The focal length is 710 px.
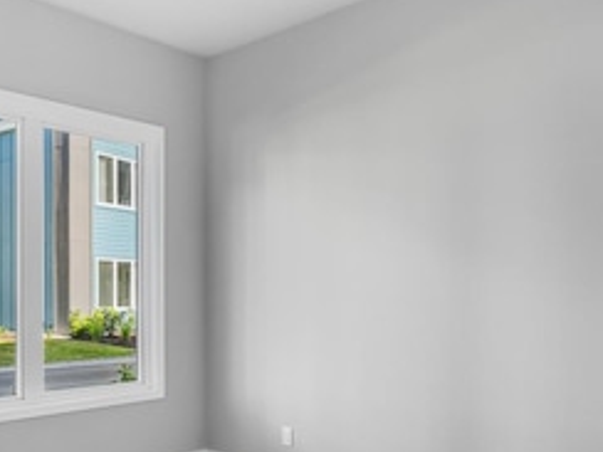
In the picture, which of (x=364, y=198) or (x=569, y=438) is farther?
(x=364, y=198)

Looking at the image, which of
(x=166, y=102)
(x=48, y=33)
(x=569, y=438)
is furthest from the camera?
(x=166, y=102)

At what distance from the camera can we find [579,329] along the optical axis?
336 centimetres

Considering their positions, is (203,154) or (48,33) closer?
(48,33)

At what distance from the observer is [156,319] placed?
461cm

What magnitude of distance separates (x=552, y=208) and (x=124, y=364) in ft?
8.88

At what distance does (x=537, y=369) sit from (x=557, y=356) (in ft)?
0.35

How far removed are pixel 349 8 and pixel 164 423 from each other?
9.22 feet

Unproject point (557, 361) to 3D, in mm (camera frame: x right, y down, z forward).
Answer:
(1146, 635, 3404)

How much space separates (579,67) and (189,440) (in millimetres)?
3187

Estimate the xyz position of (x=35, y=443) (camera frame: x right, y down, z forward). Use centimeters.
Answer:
(-150, 122, 376)

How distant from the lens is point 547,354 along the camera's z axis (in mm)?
3434

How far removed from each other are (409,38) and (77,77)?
190 centimetres

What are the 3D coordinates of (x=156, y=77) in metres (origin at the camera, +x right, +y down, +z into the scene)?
(-0.97, -0.97, 4.73)

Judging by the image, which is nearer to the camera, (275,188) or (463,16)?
(463,16)

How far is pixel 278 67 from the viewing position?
15.3 feet

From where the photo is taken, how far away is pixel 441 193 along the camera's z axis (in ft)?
12.6

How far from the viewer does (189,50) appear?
4.93 m

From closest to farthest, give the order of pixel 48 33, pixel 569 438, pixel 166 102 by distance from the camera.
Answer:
1. pixel 569 438
2. pixel 48 33
3. pixel 166 102

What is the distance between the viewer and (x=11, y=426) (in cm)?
365

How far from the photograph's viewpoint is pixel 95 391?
4.19 metres

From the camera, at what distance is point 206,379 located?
15.9 ft

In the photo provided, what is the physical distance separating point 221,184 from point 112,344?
1315mm
